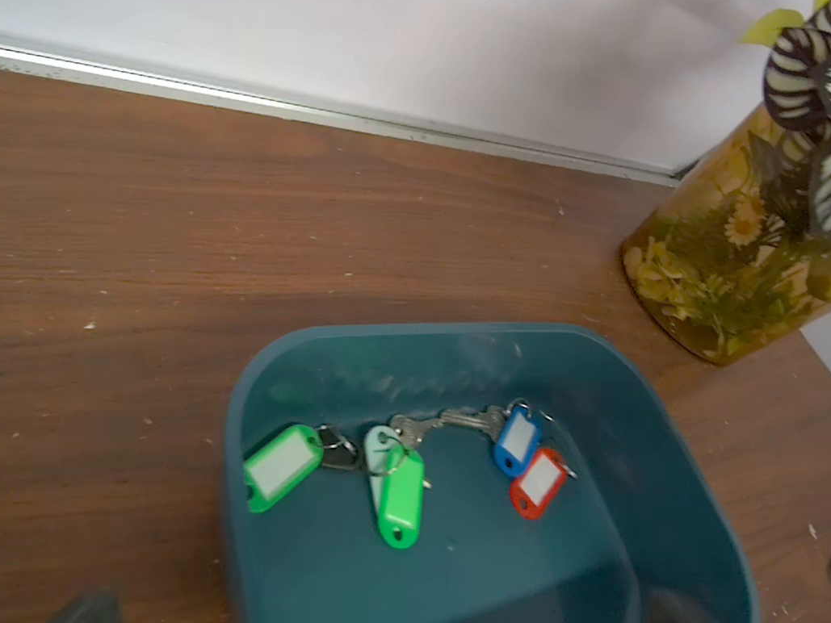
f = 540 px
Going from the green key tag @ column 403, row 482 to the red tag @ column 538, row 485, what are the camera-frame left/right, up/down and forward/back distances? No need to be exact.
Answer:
Right 8 cm; down 1 cm; forward 4 cm
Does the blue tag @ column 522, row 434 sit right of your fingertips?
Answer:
Yes
